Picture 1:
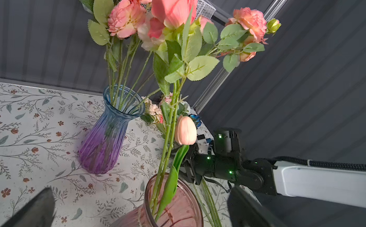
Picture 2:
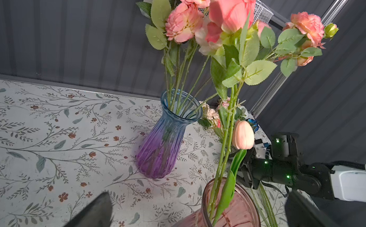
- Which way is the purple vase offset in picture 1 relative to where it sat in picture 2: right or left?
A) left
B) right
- A
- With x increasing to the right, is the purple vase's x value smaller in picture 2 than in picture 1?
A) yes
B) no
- B
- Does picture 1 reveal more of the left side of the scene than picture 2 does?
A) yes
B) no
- B
